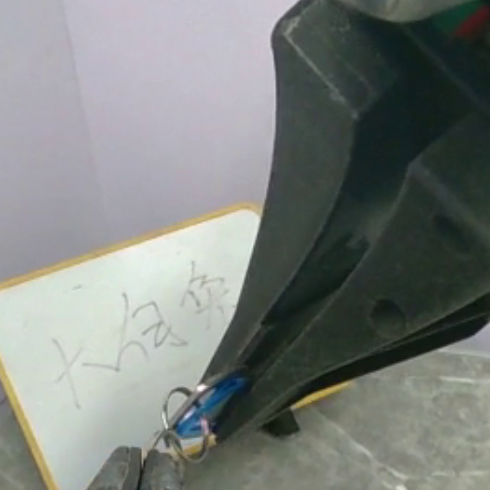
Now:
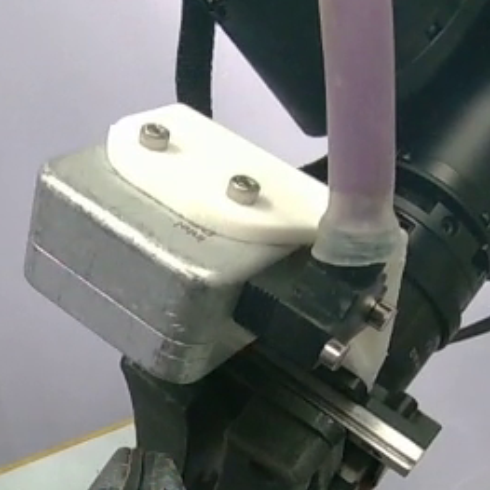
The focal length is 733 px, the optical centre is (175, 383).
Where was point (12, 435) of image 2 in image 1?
[107, 215]
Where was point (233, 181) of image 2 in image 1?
out of view
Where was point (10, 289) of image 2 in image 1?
[107, 50]
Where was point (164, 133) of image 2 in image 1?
moved
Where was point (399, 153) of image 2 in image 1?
out of view
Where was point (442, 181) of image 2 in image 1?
out of view
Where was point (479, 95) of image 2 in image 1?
out of view
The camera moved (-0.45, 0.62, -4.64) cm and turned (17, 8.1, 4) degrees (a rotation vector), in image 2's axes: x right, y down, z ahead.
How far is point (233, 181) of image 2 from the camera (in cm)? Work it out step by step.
Same point in image 1: out of view, so can't triangulate
Depth: about 12.1 cm
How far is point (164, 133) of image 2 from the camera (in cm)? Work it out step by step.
Same point in image 1: it moved, so can't triangulate
Depth: about 12.5 cm
